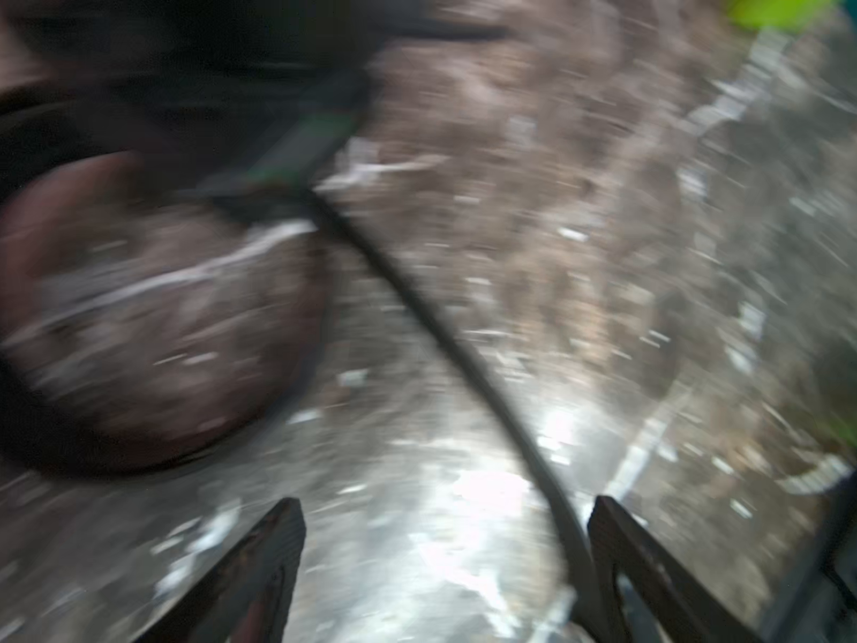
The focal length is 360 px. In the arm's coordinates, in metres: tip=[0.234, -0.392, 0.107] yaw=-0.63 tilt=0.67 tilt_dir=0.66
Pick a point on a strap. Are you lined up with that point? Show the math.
Strap: pixel (439, 334)
Going straight down, the gripper lands at: (406, 451)
Gap right in the picture: about 0.016 m
Gap up in the picture: about 0.056 m
Picture right, in the arm's axes = (cos(yaw), sin(yaw)) = (cos(-0.63), sin(-0.63)) = (0.808, -0.589)
Picture up, in the arm's axes = (-sin(yaw), cos(yaw)) = (0.589, 0.808)
Move = gap right * picture right + gap up * picture up = 0.016 * (0.808, -0.589) + 0.056 * (0.589, 0.808) = (0.046, 0.036) m
Target = tip + move = (0.234, -0.392) + (0.046, 0.036) = (0.280, -0.356) m
Distance to move = sqrt(0.046^2 + 0.036^2) = 0.058 m
Lined up (within 0.02 m)? 0.058 >= 0.02, so no
